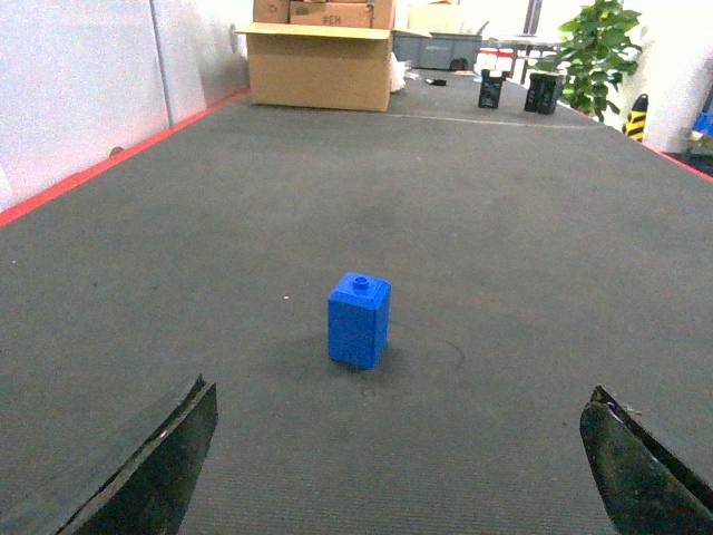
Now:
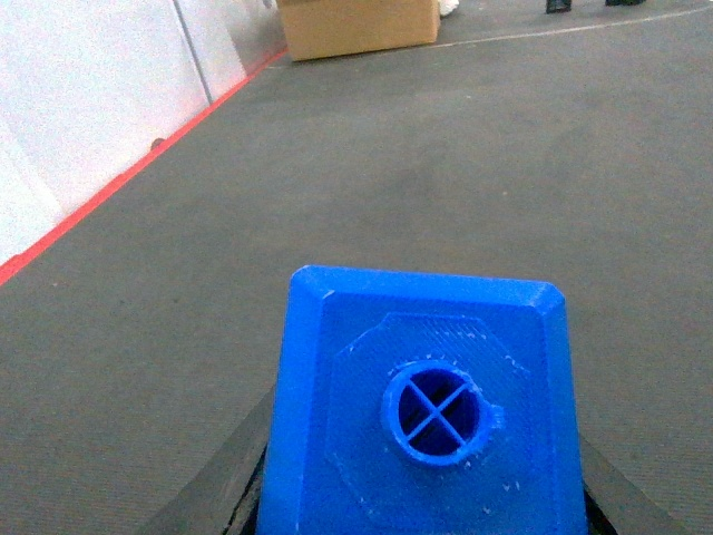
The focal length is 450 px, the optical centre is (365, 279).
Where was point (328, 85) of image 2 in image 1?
[289, 129]
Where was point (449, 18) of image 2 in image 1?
[397, 94]
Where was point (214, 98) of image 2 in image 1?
[174, 122]
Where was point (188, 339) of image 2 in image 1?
[172, 320]
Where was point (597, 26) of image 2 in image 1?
[519, 124]
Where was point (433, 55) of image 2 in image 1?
[385, 121]
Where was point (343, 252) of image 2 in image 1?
[318, 264]
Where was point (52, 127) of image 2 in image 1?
[22, 113]
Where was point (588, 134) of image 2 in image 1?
[517, 201]
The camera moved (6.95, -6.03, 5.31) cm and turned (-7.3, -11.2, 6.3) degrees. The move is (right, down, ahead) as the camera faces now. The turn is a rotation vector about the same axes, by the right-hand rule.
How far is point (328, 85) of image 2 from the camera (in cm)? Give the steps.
Match in image 1: (289, 129)
Lens distortion: small
Without the rotation = (289, 129) rotated by (7.3, 11.2, -6.3) degrees = (356, 70)
Disparity in x = 356 − 328 = 28 px
Pixels from centre = 356 − 365 = -9 px
Depth = (focal length × move right − pixels from centre × move ahead) / disparity = (450 × 6.95 − (-9) × 5.31) / 28 = (3127.5 − (-47.79)) / 28 = 3175.29 / 28 = 113.4 cm
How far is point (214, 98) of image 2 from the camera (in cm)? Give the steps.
Match in image 1: (174, 122)
Lens distortion: small
Without the rotation = (174, 122) rotated by (7.3, 11.2, -6.3) degrees = (246, 85)
Disparity in x = 246 − 214 = 32 px
Pixels from centre = 246 − 365 = -119 px
Depth = (focal length × move right − pixels from centre × move ahead) / disparity = (450 × 6.95 − (-119) × 5.31) / 32 = (3127.5 − (-631.89)) / 32 = 3759.39 / 32 = 117.5 cm
